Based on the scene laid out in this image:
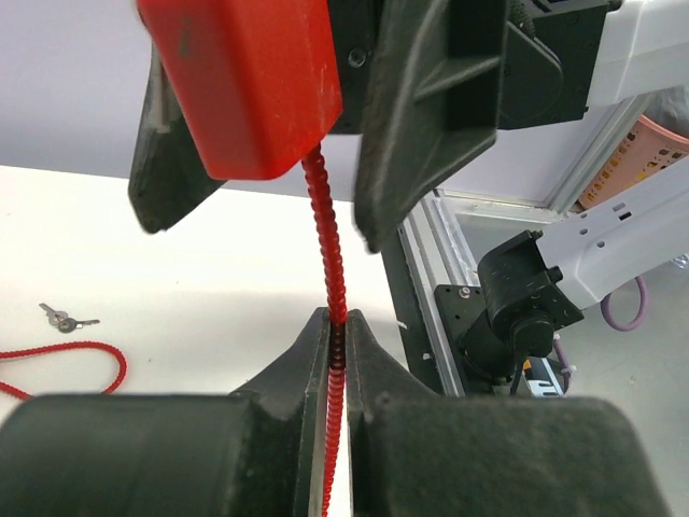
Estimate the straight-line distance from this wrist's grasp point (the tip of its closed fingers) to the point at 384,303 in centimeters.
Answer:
33.9

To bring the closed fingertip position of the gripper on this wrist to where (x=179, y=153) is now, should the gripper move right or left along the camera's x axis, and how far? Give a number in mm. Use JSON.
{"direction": "left", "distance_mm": 38}

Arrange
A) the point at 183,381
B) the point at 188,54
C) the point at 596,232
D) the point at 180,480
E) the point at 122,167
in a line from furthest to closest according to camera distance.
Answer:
the point at 122,167
the point at 183,381
the point at 596,232
the point at 188,54
the point at 180,480

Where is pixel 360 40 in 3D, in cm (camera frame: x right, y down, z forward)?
(0.4, -7.2, 13.5)

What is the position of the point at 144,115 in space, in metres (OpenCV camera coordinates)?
(-0.048, -0.036, 0.100)

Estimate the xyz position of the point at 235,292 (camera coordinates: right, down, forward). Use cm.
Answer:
(-11.9, 3.0, 44.7)

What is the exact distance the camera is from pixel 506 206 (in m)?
0.689

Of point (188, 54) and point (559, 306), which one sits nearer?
point (188, 54)

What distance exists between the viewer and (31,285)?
39.8cm

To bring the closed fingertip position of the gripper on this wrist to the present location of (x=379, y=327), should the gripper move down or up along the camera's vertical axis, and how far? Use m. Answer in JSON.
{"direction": "down", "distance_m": 0.051}

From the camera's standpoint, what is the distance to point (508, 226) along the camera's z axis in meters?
0.649

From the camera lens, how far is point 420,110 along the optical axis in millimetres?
97

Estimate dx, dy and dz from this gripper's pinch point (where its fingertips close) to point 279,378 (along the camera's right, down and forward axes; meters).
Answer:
(-0.010, 0.005, -0.063)

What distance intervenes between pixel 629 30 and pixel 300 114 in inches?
7.88

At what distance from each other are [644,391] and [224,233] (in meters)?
0.526

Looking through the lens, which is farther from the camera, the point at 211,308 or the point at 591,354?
the point at 591,354

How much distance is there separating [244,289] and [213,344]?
75 millimetres

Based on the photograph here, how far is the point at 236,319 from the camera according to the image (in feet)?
1.391

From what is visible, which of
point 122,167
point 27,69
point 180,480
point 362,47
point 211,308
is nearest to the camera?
point 180,480

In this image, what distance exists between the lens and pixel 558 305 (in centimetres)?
34.1

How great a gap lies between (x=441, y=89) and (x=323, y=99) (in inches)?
1.28

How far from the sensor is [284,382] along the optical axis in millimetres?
83

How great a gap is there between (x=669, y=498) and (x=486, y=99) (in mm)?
461

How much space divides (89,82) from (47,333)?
31.2cm

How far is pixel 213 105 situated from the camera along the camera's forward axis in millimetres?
72

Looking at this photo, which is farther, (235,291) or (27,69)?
(27,69)

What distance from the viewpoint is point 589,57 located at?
0.661 ft
